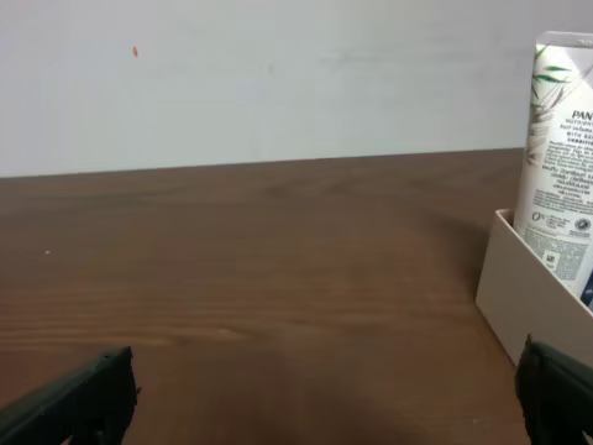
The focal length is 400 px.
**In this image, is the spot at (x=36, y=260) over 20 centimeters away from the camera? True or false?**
True

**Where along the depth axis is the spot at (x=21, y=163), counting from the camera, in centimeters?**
61.3

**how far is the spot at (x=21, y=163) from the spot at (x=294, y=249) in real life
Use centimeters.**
46.2

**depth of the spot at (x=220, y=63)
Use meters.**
0.539

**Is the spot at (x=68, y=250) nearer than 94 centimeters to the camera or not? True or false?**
True

